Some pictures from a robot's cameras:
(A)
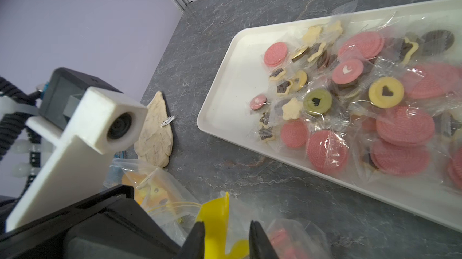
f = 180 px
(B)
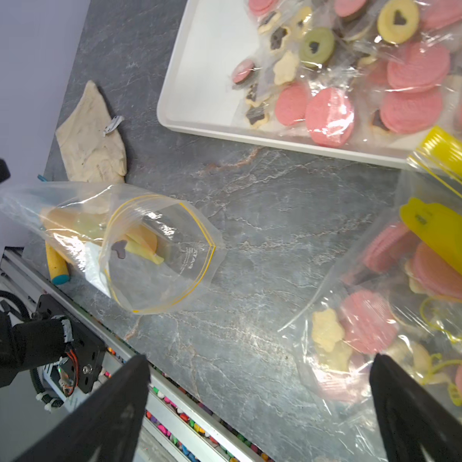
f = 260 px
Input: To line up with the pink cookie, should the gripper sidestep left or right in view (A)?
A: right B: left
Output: A
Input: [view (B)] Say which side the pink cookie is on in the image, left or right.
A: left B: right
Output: B
